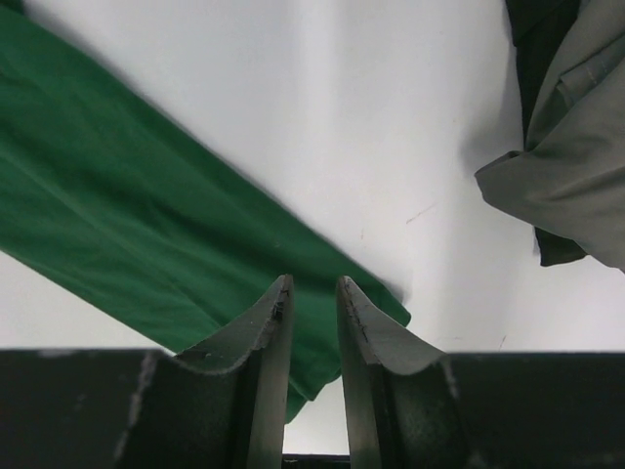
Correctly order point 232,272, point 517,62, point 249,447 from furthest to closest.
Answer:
point 232,272 → point 517,62 → point 249,447

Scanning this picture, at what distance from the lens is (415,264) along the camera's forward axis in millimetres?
331

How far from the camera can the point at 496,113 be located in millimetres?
274

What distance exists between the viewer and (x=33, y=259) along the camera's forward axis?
341 mm

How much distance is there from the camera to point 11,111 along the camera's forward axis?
27.8 centimetres

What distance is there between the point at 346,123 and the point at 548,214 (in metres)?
0.150

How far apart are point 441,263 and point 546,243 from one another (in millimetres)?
81

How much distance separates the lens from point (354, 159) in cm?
29.4

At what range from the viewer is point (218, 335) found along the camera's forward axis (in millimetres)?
88

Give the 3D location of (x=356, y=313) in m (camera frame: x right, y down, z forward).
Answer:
(0.011, 0.020, 0.101)

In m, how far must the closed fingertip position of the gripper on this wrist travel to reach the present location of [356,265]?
0.186

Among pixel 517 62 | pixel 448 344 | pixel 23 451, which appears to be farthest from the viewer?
pixel 448 344

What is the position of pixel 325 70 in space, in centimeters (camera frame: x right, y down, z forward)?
(0.6, -11.7, 26.8)

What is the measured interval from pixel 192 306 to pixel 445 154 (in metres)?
0.259

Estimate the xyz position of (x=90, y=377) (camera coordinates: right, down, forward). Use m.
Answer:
(-0.020, 0.012, 0.033)

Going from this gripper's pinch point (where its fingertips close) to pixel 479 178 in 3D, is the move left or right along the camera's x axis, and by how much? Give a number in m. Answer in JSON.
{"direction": "right", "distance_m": 0.113}

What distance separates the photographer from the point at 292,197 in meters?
0.311

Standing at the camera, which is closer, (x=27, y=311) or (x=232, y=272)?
(x=232, y=272)

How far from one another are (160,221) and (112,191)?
0.144ft

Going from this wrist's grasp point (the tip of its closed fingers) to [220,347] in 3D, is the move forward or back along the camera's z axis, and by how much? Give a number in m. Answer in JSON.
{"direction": "back", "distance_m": 0.071}

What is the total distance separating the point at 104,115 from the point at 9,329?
27.6cm

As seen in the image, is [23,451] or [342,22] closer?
[23,451]

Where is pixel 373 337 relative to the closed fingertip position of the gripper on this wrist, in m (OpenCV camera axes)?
(0.014, 0.006, -0.065)

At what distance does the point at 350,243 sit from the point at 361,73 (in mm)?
134

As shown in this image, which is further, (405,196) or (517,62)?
(405,196)

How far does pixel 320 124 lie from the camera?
284mm

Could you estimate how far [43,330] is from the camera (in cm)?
39.3
